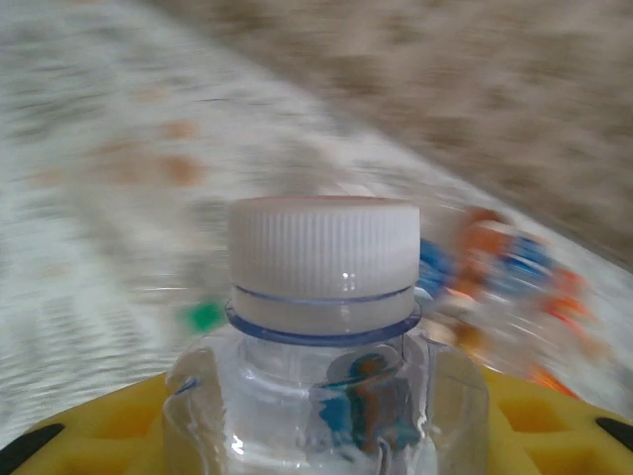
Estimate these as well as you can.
> Which is at less depth: the point at (x=436, y=141) or the point at (x=498, y=391)?
The point at (x=498, y=391)
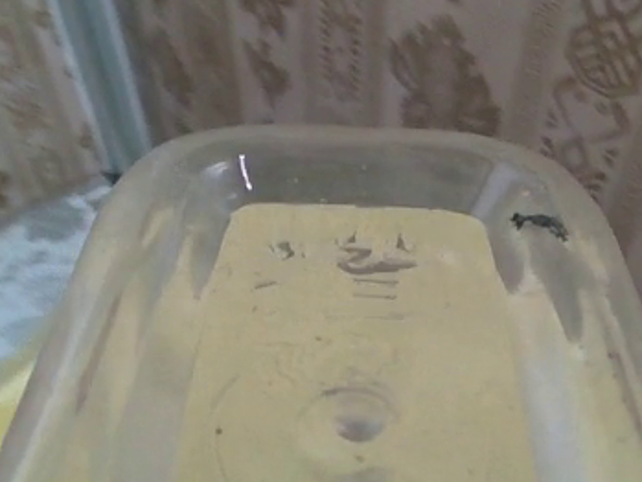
> Which is at less depth: the point at (x=624, y=74) or the point at (x=339, y=87)?
The point at (x=624, y=74)
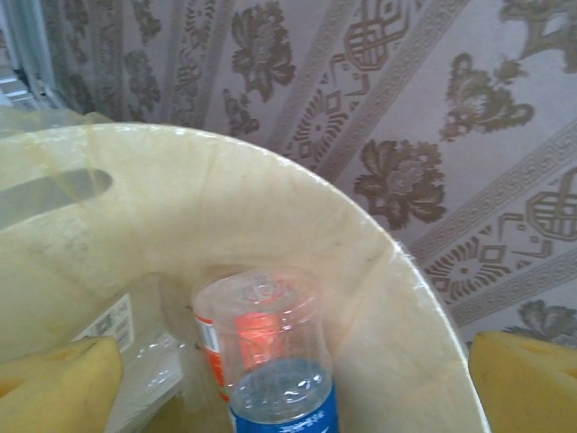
> Which is at less depth: the point at (x=58, y=380) or the point at (x=326, y=32)?
The point at (x=58, y=380)
